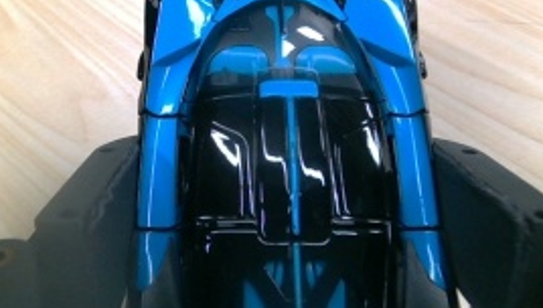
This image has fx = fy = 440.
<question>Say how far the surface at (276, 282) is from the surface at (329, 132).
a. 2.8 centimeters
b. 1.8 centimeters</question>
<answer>a</answer>
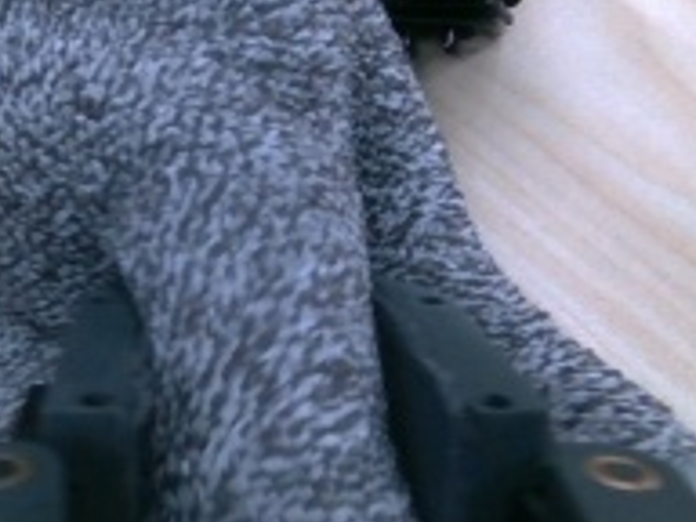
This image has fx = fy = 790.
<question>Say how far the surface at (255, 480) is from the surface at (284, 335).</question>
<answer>1.5 centimeters</answer>
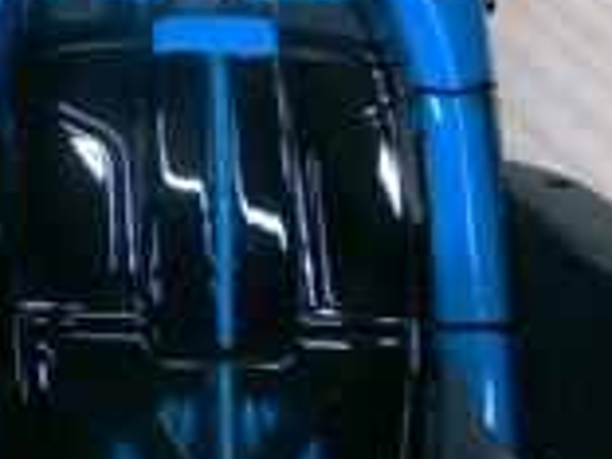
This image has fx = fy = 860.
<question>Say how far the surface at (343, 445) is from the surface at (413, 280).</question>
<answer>1.6 centimeters</answer>
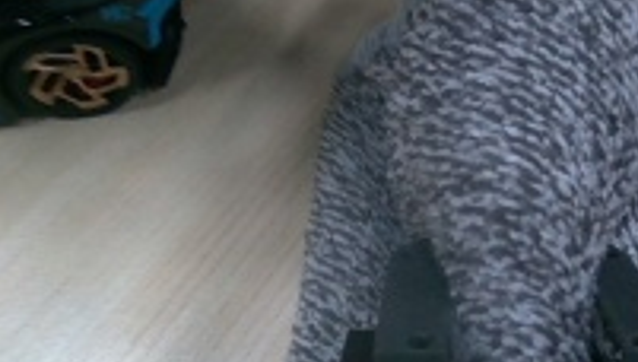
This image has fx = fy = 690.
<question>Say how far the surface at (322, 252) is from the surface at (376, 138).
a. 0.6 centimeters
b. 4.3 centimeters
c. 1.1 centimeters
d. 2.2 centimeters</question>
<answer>d</answer>
